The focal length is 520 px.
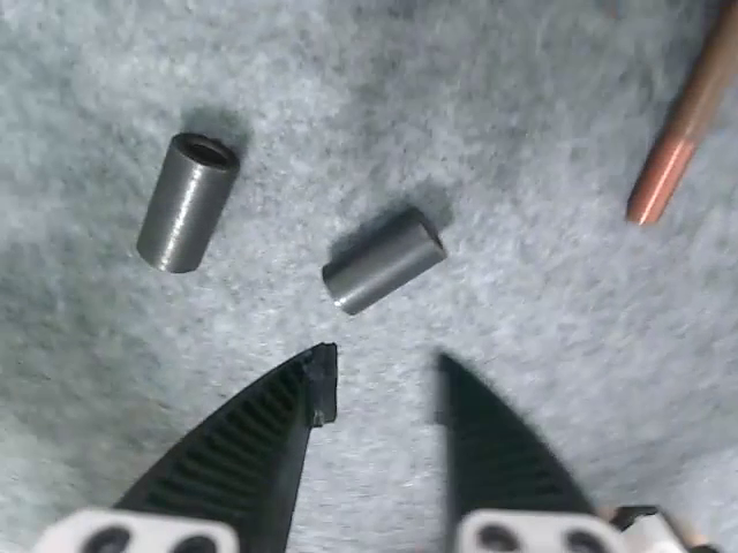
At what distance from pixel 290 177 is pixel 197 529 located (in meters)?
0.10

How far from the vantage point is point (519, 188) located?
0.508ft

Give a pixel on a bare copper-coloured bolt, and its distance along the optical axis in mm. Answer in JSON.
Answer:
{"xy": [680, 128], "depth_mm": 142}

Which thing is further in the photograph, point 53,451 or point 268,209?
point 53,451

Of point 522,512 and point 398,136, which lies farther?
point 398,136

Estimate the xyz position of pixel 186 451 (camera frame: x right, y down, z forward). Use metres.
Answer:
(-0.031, 0.032, 0.092)

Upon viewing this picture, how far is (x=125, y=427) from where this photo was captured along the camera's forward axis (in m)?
0.20

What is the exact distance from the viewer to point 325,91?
0.447ft

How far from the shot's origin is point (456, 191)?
0.505ft

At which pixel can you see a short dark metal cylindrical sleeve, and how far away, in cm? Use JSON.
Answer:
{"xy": [383, 259], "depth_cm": 15.8}

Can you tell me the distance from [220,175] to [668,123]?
0.12 meters

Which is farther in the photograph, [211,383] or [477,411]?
[211,383]

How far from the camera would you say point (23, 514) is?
8.49 inches

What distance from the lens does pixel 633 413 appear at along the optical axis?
0.21 meters

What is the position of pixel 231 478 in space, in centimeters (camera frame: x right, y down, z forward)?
(-2.2, 3.5, 8.8)

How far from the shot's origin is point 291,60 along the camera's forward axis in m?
0.13

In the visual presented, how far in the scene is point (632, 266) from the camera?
0.17 m

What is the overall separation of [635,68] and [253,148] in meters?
0.10

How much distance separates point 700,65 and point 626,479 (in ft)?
0.57
